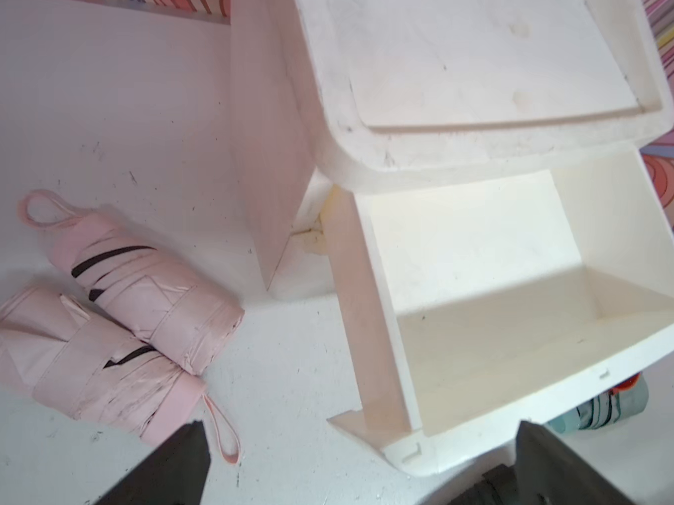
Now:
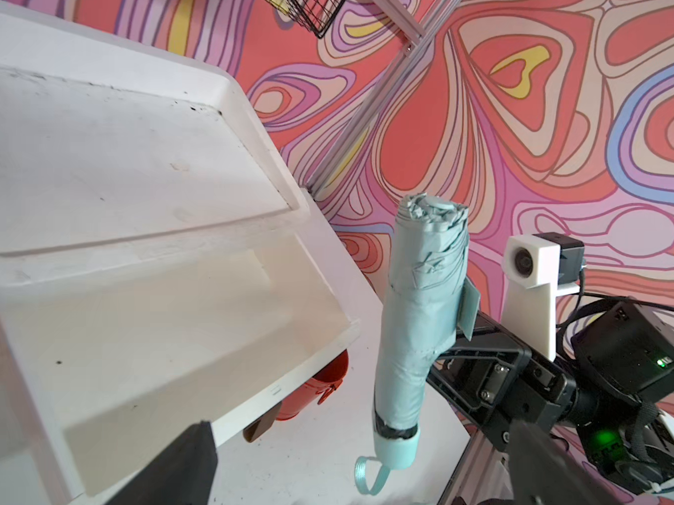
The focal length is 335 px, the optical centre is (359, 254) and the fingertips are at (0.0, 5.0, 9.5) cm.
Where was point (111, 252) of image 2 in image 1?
[464, 144]
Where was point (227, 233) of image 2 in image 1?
[579, 136]
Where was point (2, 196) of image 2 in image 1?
[363, 57]
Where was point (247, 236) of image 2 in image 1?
[599, 145]
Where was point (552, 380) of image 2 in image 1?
out of view
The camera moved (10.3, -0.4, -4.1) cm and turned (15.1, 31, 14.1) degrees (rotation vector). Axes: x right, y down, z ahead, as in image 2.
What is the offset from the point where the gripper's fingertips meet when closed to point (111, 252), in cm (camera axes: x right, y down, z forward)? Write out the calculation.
Match in image 1: (464, 144)
Lens distortion: small
Corrected for the turn = (464, 144) rotated by (-15.1, -31, -14.1) degrees = (260, 239)
Shift in x = 260 - 111 = 149 px
Pixels from centre = 260 - 359 = -99 px
Depth = (focal length × move right - pixels from centre × move ahead) / shift = (335 × 10.3 - (-99) × (-4.1)) / 149 = (3450.5 - 405.9) / 149 = 3044.6 / 149 = 20.4 cm
Right of the camera = (x - centre x) × depth / focal length = (111 - 359) × 20.4 / 335 = -15.1 cm
Down from the camera = (y - centre y) × depth / focal length = (252 - 254) × 20.4 / 335 = -0.1 cm
Offset = (right, down, depth) - fingertips = (-15.1, -0.1, 20.4) - (0.0, 5.0, 9.5) = (-15.1, -5.1, 10.9) cm
Between the fingers? no
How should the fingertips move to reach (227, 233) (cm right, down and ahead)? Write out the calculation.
Match in image 1: (579, 136)
Lens distortion: small
Corrected for the turn = (579, 136) rotated by (-15.1, -31, -14.1) degrees = (350, 220)
Shift in x = 350 - 227 = 123 px
Pixels from centre = 350 - 359 = -9 px
Depth = (focal length × move right - pixels from centre × move ahead) / shift = (335 × 10.3 - (-9) × (-4.1)) / 123 = (3450.5 - 36.9) / 123 = 3413.6 / 123 = 27.8 cm
Right of the camera = (x - centre x) × depth / focal length = (227 - 359) × 27.8 / 335 = -11.0 cm
Down from the camera = (y - centre y) × depth / focal length = (233 - 254) × 27.8 / 335 = -1.7 cm
Offset = (right, down, depth) - fingertips = (-11.0, -1.7, 27.8) - (0.0, 5.0, 9.5) = (-11.0, -6.7, 18.3) cm
Between the fingers? no
